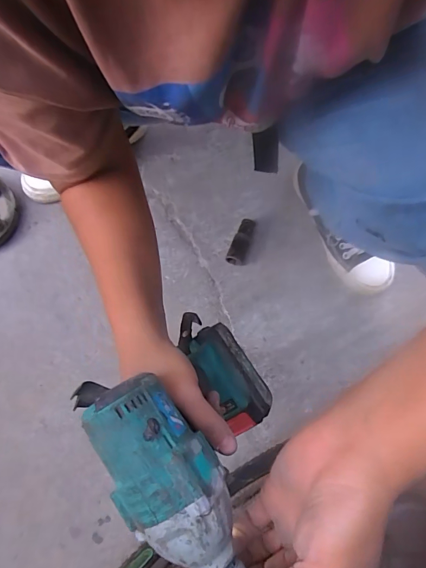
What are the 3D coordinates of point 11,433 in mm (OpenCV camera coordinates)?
(-311, 230, 533)

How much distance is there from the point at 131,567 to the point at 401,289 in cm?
56.8

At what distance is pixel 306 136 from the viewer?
1.324ft

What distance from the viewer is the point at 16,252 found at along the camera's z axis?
0.629 meters

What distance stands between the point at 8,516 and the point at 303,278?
593 millimetres

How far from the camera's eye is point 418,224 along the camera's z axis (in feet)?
0.934

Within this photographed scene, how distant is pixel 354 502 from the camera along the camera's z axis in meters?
0.189

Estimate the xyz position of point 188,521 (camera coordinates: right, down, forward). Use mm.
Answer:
(-14, 134, 196)

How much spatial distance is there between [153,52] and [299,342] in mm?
470

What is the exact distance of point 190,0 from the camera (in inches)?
8.61

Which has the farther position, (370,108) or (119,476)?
(370,108)

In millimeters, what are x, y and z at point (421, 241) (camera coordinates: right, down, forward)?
(155, -30, 297)

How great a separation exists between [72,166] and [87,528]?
494mm

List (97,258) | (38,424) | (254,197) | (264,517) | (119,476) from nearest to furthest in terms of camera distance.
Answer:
(119,476)
(264,517)
(97,258)
(38,424)
(254,197)

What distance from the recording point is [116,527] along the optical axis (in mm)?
507

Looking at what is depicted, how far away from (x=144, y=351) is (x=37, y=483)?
1.359 ft

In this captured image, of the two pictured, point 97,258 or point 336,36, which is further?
point 97,258

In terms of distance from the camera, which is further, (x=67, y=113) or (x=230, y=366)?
(x=230, y=366)

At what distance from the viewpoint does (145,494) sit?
0.651ft

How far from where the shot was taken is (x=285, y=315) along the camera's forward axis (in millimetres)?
623

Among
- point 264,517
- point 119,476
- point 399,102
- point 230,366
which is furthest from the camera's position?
point 230,366

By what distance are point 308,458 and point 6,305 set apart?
0.559m

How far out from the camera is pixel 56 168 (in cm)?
33.7
